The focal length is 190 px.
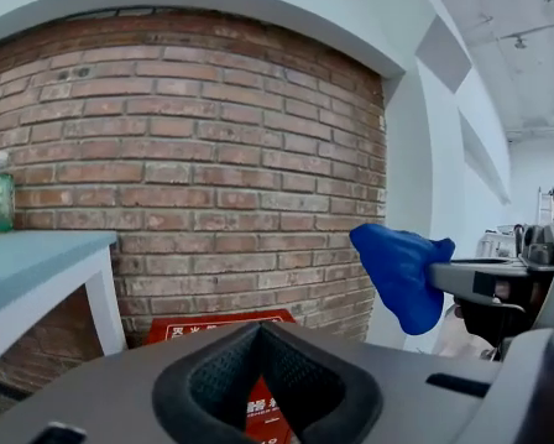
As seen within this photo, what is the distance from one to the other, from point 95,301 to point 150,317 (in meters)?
0.158

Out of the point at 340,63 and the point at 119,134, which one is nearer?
the point at 119,134

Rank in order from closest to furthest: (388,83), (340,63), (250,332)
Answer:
(250,332), (340,63), (388,83)

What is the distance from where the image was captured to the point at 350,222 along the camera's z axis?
65.8cm

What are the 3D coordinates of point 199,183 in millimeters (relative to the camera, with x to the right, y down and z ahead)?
(-194, -99, 445)

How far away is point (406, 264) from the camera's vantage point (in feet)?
0.573

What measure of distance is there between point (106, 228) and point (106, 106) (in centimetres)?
31.7

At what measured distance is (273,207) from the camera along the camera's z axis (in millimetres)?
531

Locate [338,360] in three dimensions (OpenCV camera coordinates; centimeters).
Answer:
(2.5, 5.4, 6.2)

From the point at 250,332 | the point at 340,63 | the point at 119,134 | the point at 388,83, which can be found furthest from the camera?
the point at 388,83

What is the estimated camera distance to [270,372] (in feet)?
0.290

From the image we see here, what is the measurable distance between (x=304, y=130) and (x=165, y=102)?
0.408 m

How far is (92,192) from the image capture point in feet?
1.087

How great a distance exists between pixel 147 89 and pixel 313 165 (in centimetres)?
52.0

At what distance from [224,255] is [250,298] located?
15.7cm

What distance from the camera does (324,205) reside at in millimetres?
604

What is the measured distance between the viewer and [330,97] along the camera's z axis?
0.590 metres

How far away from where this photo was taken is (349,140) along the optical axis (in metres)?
0.633

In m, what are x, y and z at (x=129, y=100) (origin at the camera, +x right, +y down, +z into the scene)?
(-0.369, -0.319, 0.348)

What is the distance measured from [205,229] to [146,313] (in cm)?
28.9

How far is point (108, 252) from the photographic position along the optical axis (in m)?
0.327

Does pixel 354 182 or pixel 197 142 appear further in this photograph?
pixel 354 182
